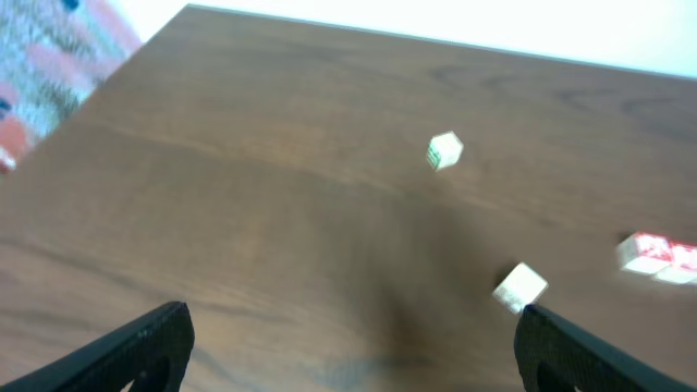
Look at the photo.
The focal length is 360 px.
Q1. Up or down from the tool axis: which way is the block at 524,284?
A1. down

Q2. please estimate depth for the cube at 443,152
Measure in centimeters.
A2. 44.0 centimeters

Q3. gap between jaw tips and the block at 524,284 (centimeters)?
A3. 29.8 centimeters

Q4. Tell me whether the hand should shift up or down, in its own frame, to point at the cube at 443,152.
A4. down

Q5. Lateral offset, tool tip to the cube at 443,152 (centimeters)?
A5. 11.5 centimeters right

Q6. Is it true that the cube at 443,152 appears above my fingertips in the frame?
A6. yes

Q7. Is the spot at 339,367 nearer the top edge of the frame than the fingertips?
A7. no

